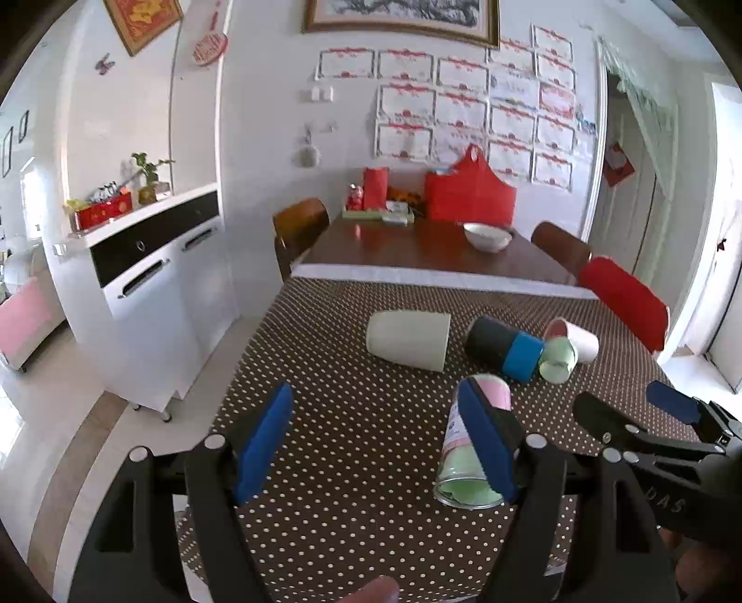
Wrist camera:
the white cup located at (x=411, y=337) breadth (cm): 7.2
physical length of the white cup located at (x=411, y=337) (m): 0.108
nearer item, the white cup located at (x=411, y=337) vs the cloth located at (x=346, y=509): cloth
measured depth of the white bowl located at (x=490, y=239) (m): 0.859
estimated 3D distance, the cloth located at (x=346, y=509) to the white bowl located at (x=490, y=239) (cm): 86.8
